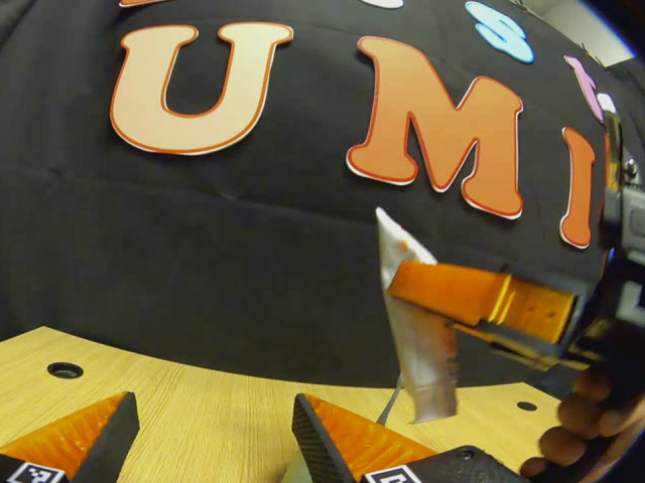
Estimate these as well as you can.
- I'm checking: the spot at pixel (447, 242) further than 300 millimetres from the camera? Return a boolean.
- true
- Depth reading at the wooden desktop at (199, 422), in mm? No need to be exact.
- 331 millimetres
- Looking at this photo, is the spot at pixel (243, 216) farther from the camera than the spot at pixel (266, 440)? Return a boolean.
- true
- Depth estimate for the spot at pixel (256, 178), please. (in mm) No need to be exact.
- 503 millimetres
- Distance of the wooden desktop at (199, 422) relative to the spot at pixel (243, 216), in mm? No need to be exact.
- 355 millimetres
- Please tell me the depth of the spot at pixel (167, 179) as seen from the camera. (in mm) No need to be exact.
- 469 millimetres
